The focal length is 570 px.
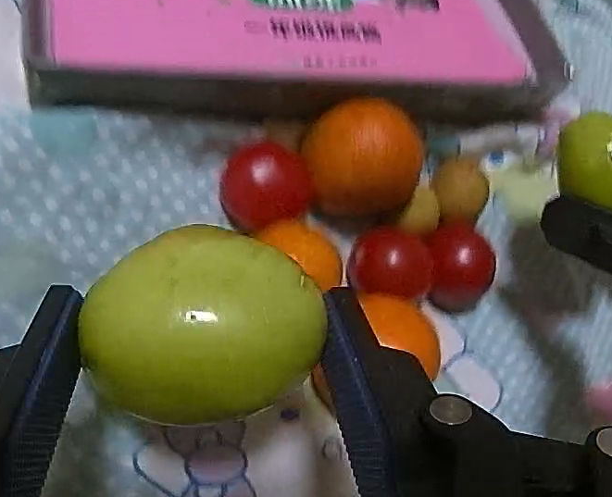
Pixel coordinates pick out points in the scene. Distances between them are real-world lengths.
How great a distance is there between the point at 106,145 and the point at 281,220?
0.190ft

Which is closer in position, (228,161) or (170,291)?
(170,291)

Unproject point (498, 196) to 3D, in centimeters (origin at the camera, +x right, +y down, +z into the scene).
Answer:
(8.4, -2.0, 23.9)

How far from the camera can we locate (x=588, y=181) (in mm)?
171

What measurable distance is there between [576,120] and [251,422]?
143 millimetres

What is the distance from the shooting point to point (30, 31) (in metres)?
0.14

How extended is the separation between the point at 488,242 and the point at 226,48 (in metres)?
0.12

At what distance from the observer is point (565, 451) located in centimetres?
7.8

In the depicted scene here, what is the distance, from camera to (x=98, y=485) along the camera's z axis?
0.437ft

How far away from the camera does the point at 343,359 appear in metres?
0.10

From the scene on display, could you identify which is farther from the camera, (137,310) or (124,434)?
(124,434)

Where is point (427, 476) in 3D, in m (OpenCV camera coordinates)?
(0.018, 0.032, 0.075)

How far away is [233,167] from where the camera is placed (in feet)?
0.58

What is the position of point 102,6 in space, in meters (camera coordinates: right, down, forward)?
(-0.073, -0.088, 0.185)

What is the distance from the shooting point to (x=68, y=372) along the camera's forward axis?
0.325 ft

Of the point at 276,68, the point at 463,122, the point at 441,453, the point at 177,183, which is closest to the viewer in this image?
the point at 441,453

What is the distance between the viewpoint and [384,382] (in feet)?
0.30

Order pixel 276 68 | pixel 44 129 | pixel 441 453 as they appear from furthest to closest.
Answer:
1. pixel 276 68
2. pixel 44 129
3. pixel 441 453

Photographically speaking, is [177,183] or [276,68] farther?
[276,68]

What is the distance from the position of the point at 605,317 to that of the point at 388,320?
13.0cm

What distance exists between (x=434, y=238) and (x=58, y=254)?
131mm

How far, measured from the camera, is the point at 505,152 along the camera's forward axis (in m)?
0.24
